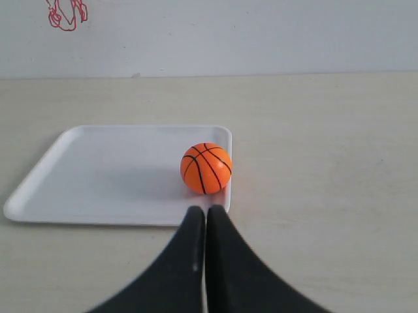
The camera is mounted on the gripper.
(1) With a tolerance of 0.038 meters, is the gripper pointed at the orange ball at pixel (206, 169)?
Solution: no
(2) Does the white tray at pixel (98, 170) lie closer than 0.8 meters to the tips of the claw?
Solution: yes
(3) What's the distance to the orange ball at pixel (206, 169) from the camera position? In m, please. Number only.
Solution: 0.349
